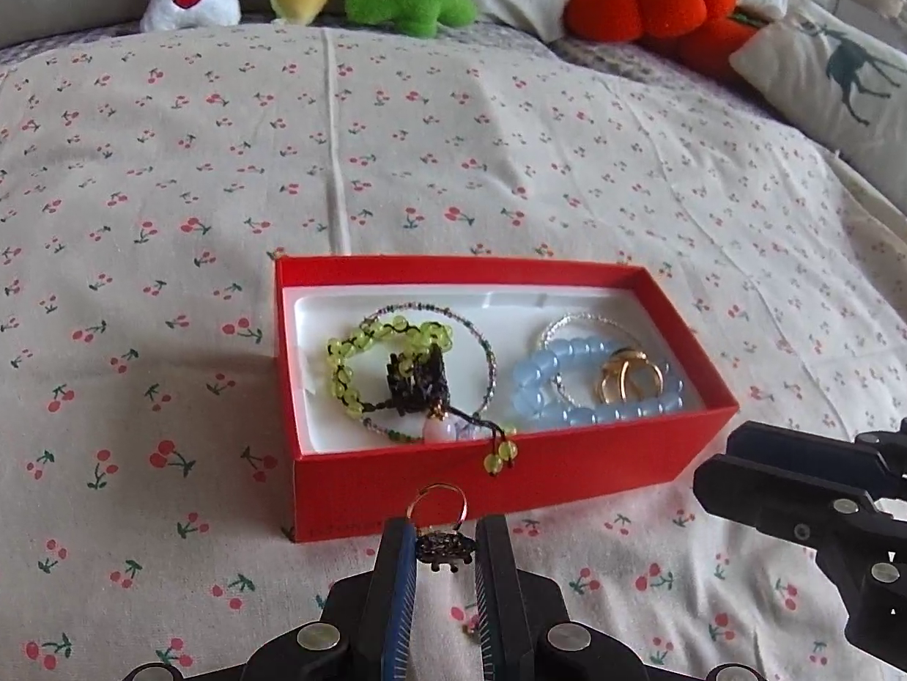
For a 20 cm opening, is the red box narrow enough? Reply YES or NO.
Answer:
YES
